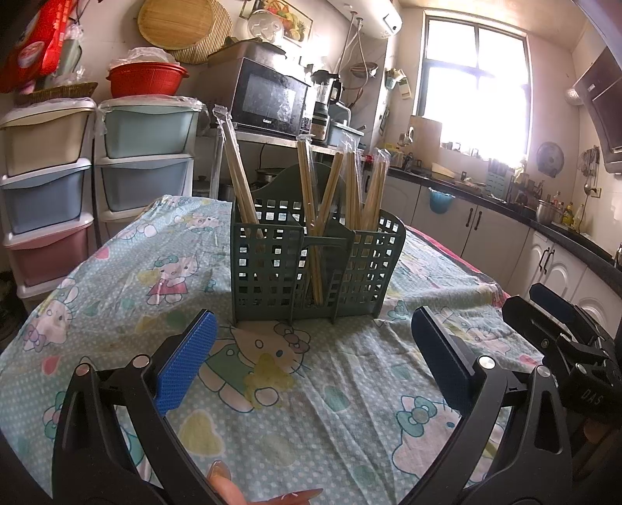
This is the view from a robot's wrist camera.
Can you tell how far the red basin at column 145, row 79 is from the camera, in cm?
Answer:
43.0 cm
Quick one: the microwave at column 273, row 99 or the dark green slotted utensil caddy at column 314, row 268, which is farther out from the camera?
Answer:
the microwave
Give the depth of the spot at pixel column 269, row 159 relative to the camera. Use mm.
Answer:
1359 mm
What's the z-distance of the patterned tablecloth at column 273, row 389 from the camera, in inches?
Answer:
6.4 in
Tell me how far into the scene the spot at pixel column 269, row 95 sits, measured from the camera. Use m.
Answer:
0.776 m
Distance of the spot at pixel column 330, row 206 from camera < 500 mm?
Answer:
yes
